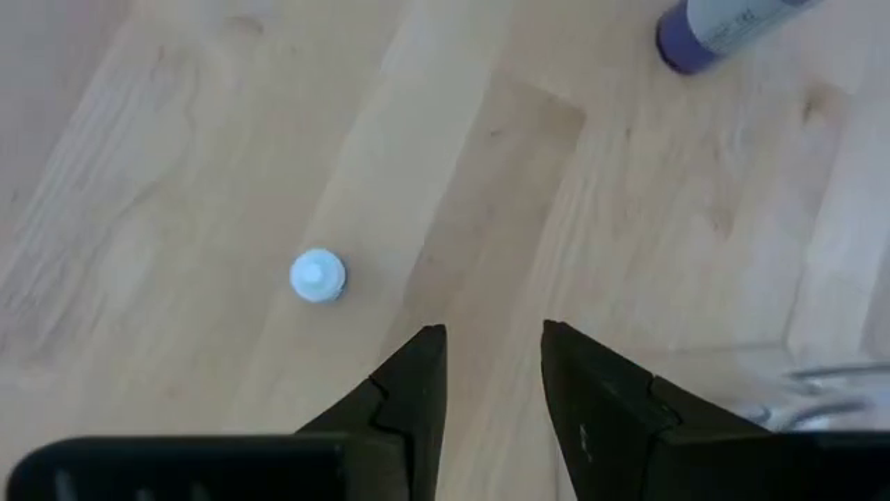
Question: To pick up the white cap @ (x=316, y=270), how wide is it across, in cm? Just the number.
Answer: 1.8

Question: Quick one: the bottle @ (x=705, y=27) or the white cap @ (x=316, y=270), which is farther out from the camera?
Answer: bottle

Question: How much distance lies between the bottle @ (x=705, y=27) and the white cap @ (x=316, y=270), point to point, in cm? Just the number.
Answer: 19.4

